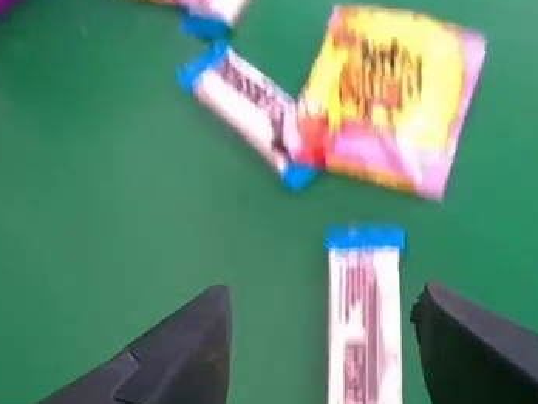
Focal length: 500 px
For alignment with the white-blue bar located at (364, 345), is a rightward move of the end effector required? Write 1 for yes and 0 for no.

1

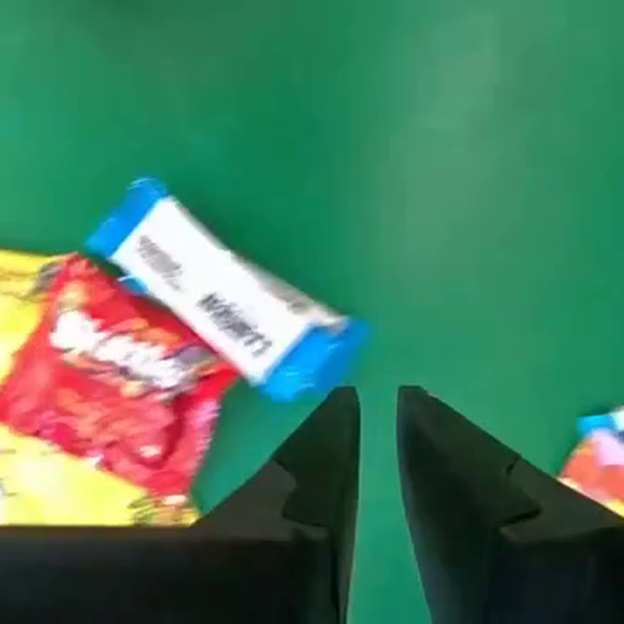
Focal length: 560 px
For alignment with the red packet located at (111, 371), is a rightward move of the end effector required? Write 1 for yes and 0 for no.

0

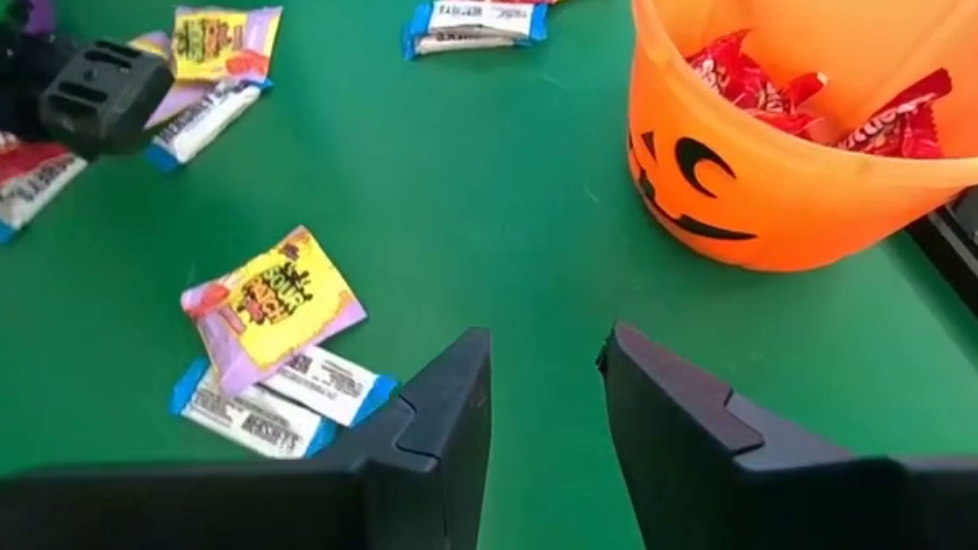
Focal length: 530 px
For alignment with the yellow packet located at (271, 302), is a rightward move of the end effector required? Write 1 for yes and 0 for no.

0

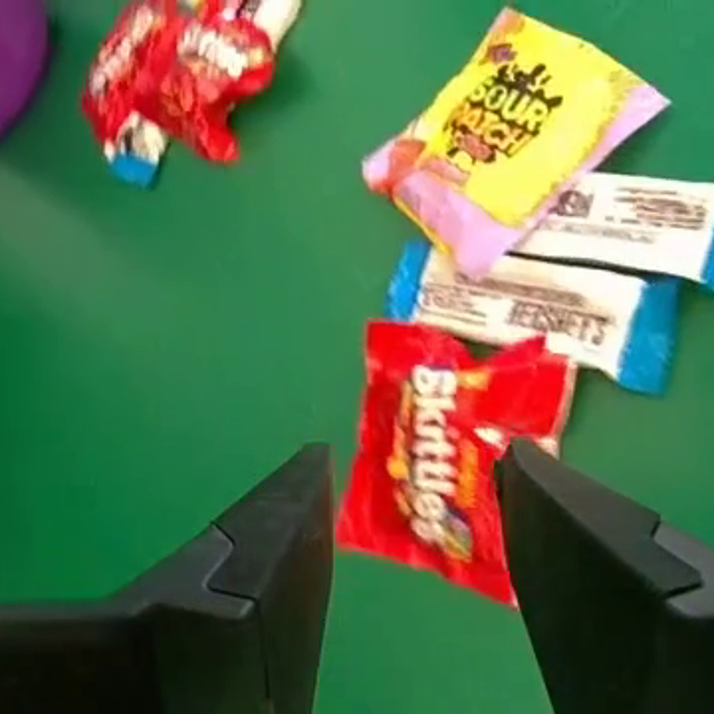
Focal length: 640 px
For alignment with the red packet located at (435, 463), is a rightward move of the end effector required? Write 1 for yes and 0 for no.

1

